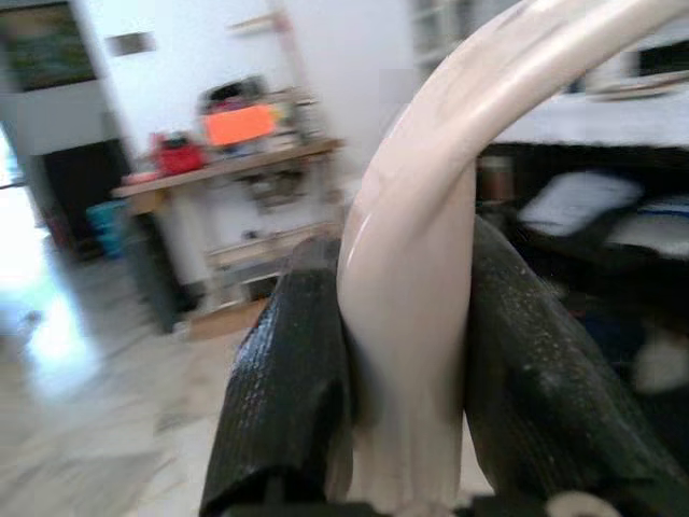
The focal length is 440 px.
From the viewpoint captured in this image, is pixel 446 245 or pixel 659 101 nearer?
pixel 446 245

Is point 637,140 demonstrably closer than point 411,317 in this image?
No

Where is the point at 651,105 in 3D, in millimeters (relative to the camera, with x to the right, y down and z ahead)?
(622, -302, 886)

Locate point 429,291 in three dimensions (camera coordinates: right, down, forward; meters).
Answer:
(0.012, 0.005, 0.061)

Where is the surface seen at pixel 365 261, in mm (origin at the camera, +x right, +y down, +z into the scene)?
(3, 1, 61)

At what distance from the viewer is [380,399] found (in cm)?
7.0

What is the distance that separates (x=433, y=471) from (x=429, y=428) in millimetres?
11

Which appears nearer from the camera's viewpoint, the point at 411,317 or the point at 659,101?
the point at 411,317

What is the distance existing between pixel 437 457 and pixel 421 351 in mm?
25

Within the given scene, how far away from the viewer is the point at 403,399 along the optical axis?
69 mm

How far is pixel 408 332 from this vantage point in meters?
0.06

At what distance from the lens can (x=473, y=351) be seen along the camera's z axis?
0.07 m

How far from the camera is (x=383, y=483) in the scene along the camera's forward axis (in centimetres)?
7.8

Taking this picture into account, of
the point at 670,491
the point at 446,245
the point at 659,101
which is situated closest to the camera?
the point at 446,245

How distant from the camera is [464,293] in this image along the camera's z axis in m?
0.06

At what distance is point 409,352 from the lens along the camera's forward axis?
0.07m

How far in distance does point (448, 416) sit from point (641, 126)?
41.88 inches

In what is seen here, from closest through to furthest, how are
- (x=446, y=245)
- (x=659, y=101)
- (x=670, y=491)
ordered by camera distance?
(x=446, y=245), (x=670, y=491), (x=659, y=101)

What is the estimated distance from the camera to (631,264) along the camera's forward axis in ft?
2.91

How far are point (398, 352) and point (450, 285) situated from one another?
0.01 meters

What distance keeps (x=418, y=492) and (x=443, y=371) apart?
0.089ft

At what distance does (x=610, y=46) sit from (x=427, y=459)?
0.09 meters

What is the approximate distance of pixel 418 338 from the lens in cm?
6.4
